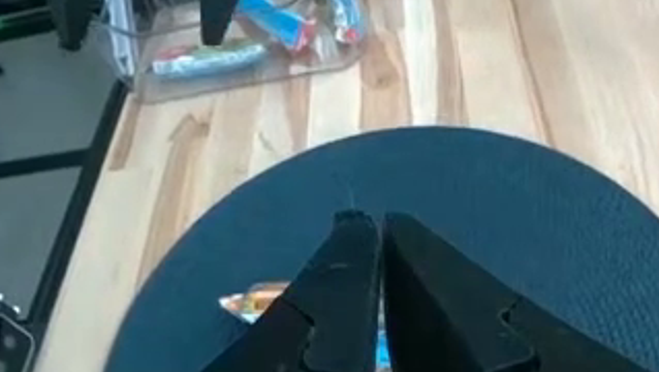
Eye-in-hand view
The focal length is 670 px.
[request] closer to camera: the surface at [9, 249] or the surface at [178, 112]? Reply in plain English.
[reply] It looks like the surface at [178, 112] is nearer.
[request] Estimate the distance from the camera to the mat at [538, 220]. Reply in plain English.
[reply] Depth: 44.3 cm.
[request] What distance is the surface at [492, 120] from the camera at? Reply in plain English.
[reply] That's 51.3 cm.
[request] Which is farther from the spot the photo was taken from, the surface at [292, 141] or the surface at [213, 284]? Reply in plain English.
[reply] The more distant is the surface at [292, 141].
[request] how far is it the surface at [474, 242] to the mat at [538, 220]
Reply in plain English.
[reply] It comes to 4.4 cm.
